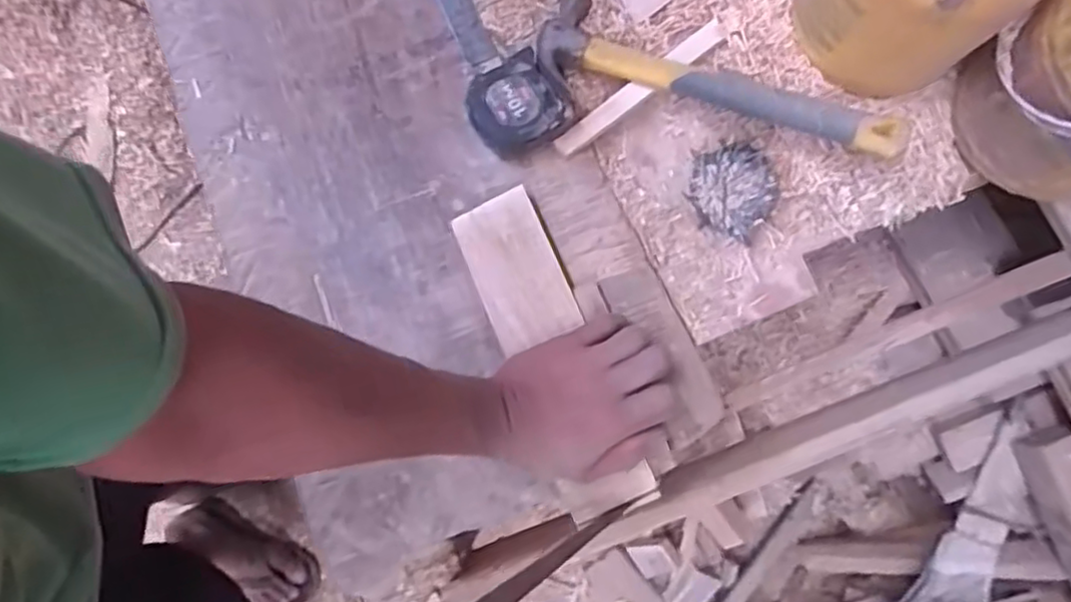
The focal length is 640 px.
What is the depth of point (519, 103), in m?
0.563
